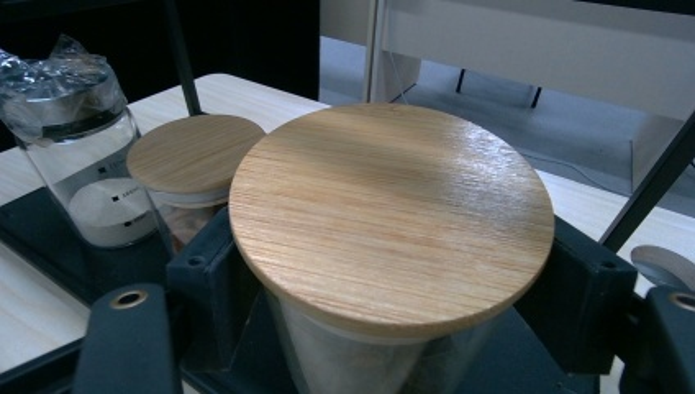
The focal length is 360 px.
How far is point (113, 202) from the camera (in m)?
0.217
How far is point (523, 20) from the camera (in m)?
1.254
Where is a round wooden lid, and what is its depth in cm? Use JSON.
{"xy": [390, 215], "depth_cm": 6.1}
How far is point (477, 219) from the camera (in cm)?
6.1
